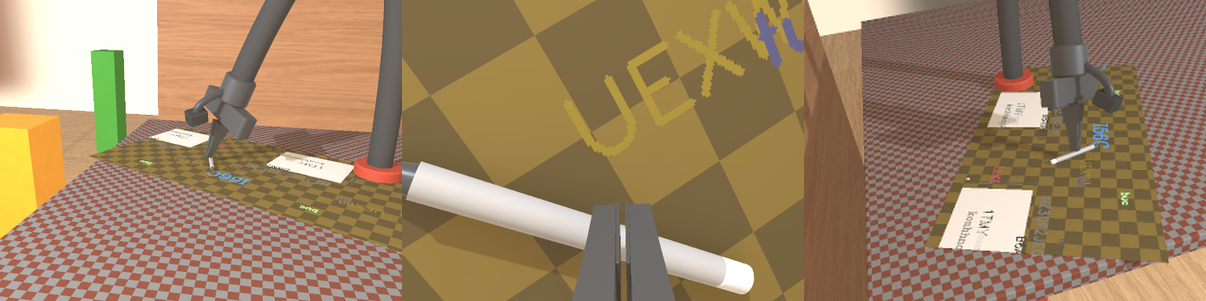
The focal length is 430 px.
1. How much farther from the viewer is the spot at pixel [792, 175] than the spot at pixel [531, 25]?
By about 1.0 inches.
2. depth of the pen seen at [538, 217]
Around 3.6 inches.
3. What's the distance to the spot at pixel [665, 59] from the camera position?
That's 3.8 inches.
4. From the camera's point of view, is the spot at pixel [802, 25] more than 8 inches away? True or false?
False
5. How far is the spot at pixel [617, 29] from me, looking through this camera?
3.6 inches from the camera.
